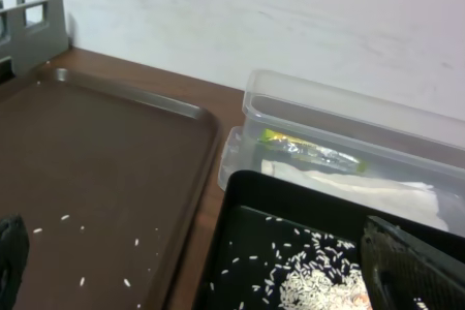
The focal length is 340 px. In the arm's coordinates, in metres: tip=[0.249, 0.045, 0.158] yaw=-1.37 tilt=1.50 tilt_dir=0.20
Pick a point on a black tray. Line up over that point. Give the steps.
Black tray: pixel (264, 196)
Going straight down, the gripper lands: below the image
Offset right in the image ≈ 0.097 m
Offset up in the image ≈ 0.203 m
Image right, in the arm's axes = (cos(yaw), sin(yaw)) = (cos(-1.37), sin(-1.37)) = (0.199, -0.980)
Image up, in the arm's axes = (-sin(yaw), cos(yaw)) = (0.980, 0.199)
Move = offset right × image right + offset up × image up = 0.097 × (0.199, -0.980) + 0.203 × (0.980, 0.199) = (0.218, -0.055) m
New position = tip + move = (0.249, 0.045) + (0.218, -0.055) = (0.467, -0.010) m
Distance to move = √(0.218² + (-0.055)²) = 0.225 m
Lined up before moving (within 0.02 m)? 0.225 ≥ 0.02, so no
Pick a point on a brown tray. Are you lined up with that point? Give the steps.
Brown tray: pixel (89, 149)
Going straight down, the gripper lands: below the image
Offset right in the image ≈ -0.097 m
Offset up in the image ≈ 0.259 m
Image right, in the arm's axes = (cos(yaw), sin(yaw)) = (cos(-1.37), sin(-1.37)) = (0.199, -0.980)
Image up, in the arm's axes = (-sin(yaw), cos(yaw)) = (0.980, 0.199)
Move = offset right × image right + offset up × image up = -0.097 × (0.199, -0.980) + 0.259 × (0.980, 0.199) = (0.235, 0.147) m
New position = tip + move = (0.249, 0.045) + (0.235, 0.147) = (0.484, 0.192) m
Distance to move = √(0.235² + 0.147²) = 0.277 m
Lined up (within 0.02 m)? 0.277 ≥ 0.02, so no
